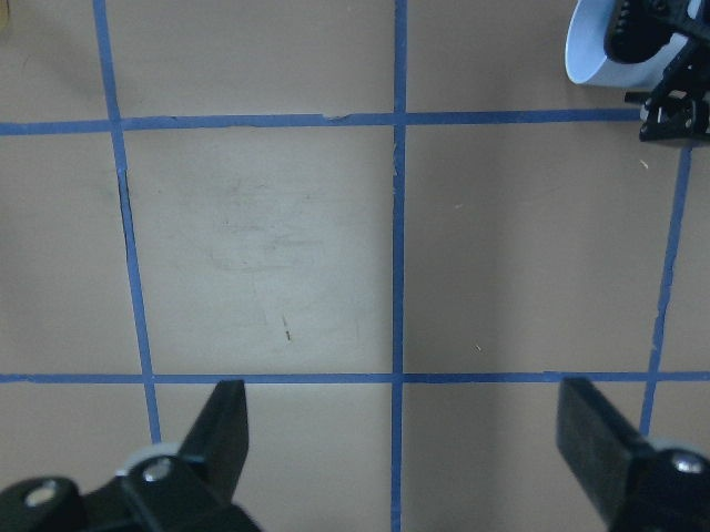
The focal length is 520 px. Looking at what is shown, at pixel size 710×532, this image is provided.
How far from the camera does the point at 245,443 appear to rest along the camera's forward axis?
0.473 feet

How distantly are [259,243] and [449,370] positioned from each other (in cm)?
21.3

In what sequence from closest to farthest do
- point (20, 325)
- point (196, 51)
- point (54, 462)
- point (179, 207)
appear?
1. point (196, 51)
2. point (179, 207)
3. point (20, 325)
4. point (54, 462)

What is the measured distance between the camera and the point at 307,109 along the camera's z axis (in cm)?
42.9

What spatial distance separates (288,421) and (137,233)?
8.94 inches

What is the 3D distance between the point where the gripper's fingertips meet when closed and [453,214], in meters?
0.309

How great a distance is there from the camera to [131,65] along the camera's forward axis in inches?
16.64

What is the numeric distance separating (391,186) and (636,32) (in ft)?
0.676

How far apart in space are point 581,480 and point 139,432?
1.601ft

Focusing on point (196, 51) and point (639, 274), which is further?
point (639, 274)

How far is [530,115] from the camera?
427mm

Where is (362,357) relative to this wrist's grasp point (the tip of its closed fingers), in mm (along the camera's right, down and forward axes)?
(-13, 49, 328)

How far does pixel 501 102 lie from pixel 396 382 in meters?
0.268

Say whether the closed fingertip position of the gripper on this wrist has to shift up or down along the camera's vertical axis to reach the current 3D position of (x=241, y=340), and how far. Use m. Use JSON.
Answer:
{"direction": "down", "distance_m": 0.033}

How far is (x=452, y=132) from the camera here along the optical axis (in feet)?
1.416

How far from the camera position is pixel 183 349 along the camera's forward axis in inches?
19.24

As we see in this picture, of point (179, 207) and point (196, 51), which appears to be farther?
point (179, 207)

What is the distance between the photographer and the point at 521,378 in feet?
1.608

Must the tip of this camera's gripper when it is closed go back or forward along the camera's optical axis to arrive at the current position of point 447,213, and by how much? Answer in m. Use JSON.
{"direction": "forward", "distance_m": 0.291}

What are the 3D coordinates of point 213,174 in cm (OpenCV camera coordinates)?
(-12.9, -7.7, 44.5)

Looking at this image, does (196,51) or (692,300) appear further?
(692,300)

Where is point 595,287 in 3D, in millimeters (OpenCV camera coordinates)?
(207, 21, 465)

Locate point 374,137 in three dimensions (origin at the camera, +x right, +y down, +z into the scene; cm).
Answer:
(0.9, -10.6, 43.4)

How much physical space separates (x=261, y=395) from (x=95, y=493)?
41.0 centimetres

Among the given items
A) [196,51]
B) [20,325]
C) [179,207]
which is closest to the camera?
[196,51]

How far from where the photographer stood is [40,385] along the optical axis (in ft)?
1.647

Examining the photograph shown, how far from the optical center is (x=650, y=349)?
1.573ft
